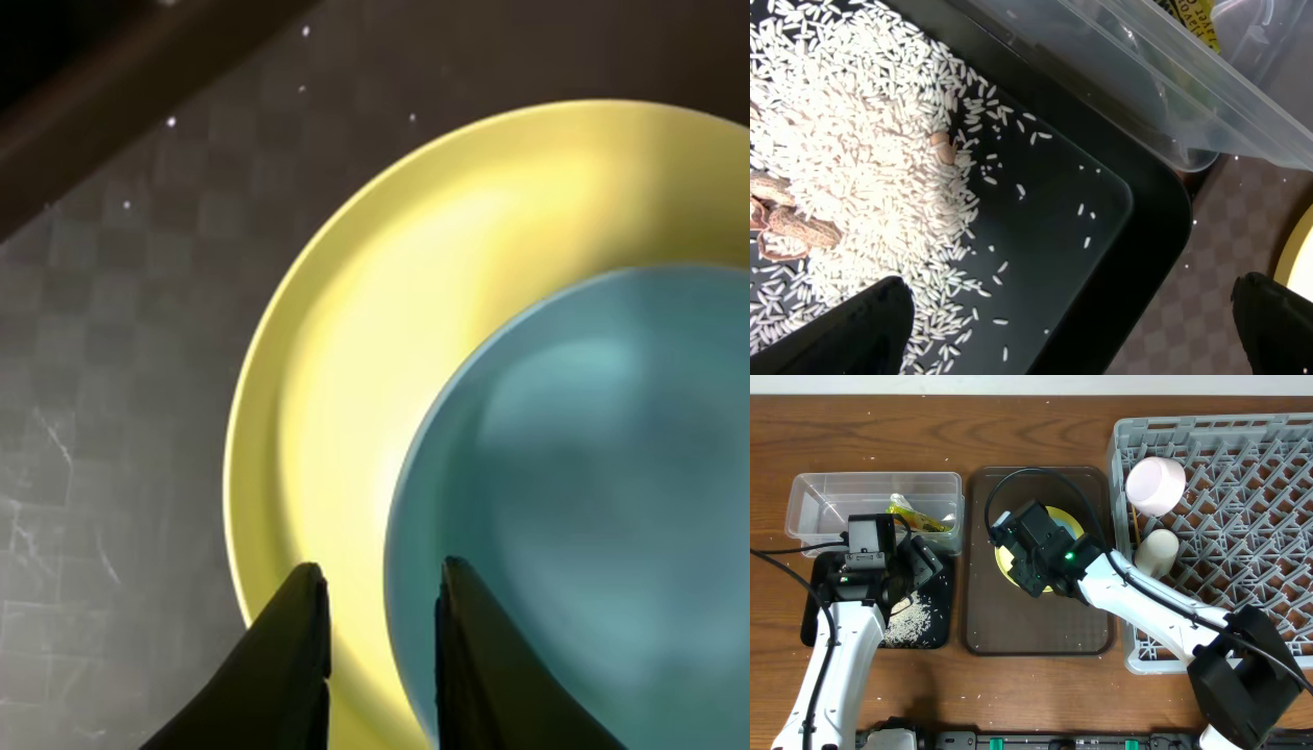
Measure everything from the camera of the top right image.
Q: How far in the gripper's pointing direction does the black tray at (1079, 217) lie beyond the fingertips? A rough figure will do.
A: Around 10 centimeters.
